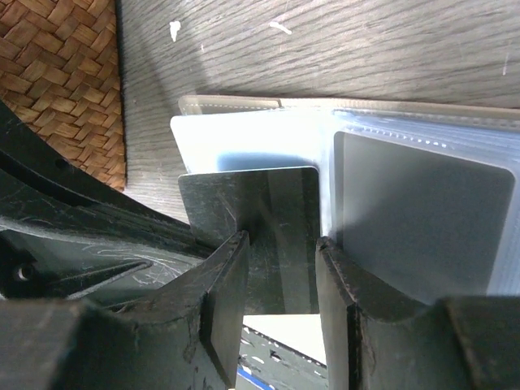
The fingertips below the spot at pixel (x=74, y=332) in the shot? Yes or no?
No.
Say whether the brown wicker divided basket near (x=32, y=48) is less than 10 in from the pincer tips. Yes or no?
Yes.
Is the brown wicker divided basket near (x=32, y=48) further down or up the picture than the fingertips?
Up.
